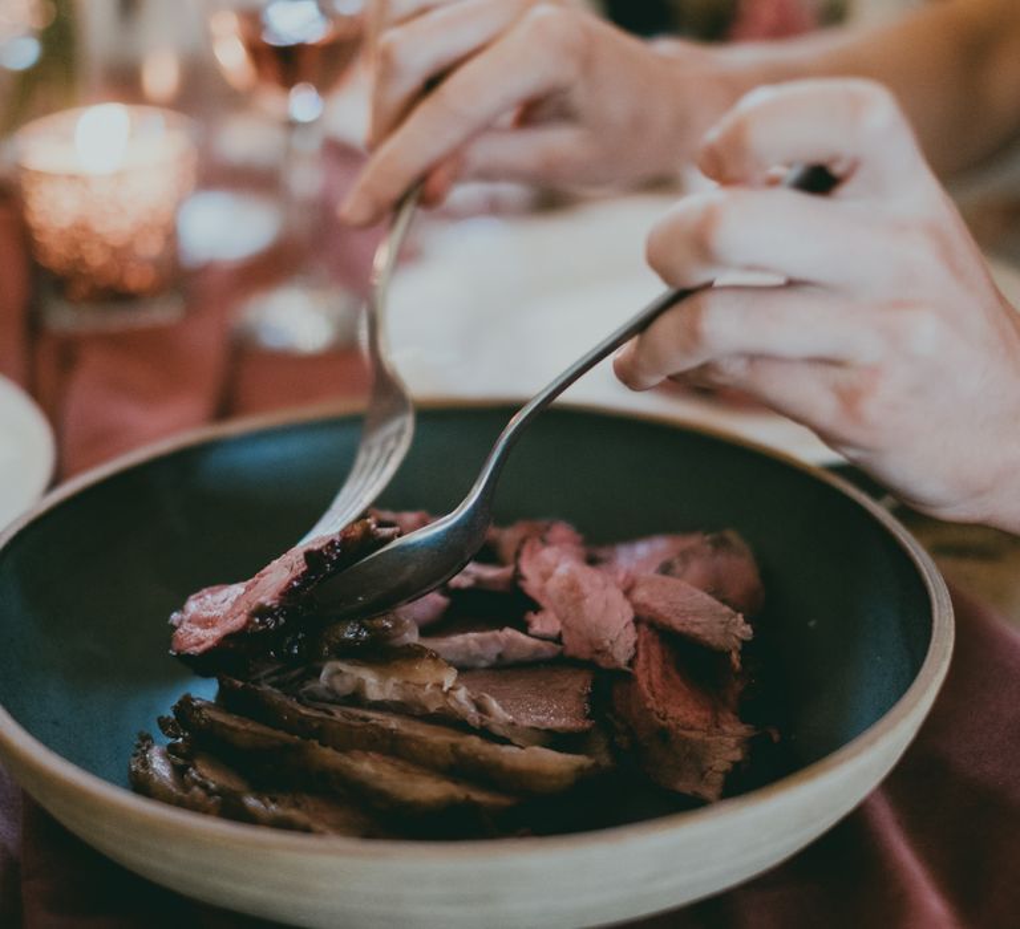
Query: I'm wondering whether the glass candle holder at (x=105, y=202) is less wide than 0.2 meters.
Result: Yes
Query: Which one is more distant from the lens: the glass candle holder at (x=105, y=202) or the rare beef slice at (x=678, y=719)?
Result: The glass candle holder
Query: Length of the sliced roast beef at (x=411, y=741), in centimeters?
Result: Roughly 9.0 centimeters
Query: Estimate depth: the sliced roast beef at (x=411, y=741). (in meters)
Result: Roughly 0.413 meters
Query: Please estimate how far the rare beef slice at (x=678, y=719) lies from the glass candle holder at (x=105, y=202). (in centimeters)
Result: Roughly 40.3 centimeters
